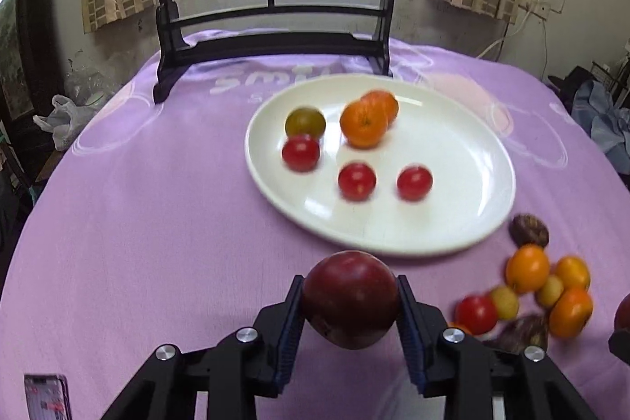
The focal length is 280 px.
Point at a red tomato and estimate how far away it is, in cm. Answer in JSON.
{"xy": [356, 178], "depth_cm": 20.8}
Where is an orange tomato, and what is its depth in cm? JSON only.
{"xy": [528, 267], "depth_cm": 17.8}
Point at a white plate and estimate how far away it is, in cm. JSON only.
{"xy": [436, 133], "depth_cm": 30.1}
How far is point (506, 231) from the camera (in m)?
0.231
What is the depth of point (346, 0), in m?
0.773
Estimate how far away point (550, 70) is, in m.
0.937
